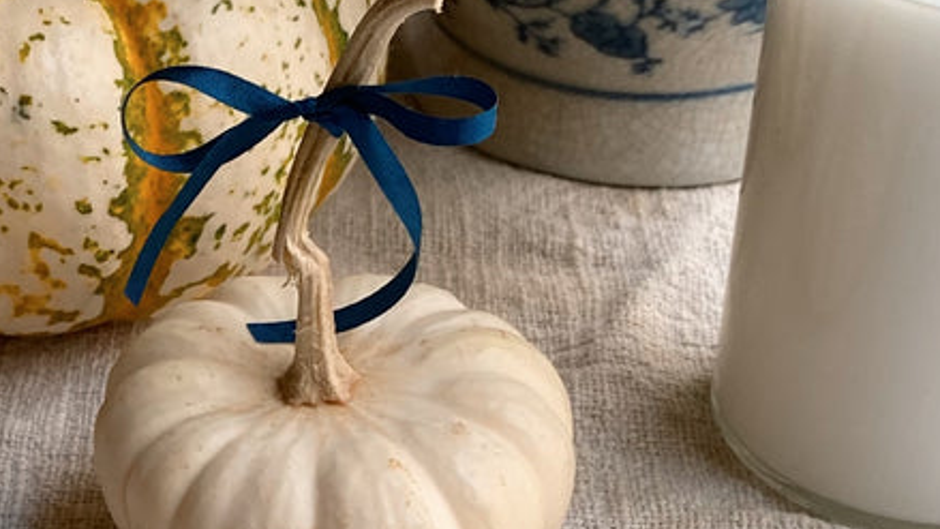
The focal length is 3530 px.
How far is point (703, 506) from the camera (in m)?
0.60
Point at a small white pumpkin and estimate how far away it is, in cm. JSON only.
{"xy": [337, 446], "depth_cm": 54.6}
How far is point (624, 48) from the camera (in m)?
0.67
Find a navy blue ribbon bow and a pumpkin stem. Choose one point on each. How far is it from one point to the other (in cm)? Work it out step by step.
Navy blue ribbon bow: at (332, 118), depth ≈ 54.7 cm
Pumpkin stem: at (307, 187), depth ≈ 55.4 cm
Difference across the image ≈ 1.1 cm
Depth difference = 55.4 - 54.7 = 0.7 cm
Total distance = √(difference across the image² + depth difference²) = √(1.1² + 0.7²) = 1.3 cm
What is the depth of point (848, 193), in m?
0.57
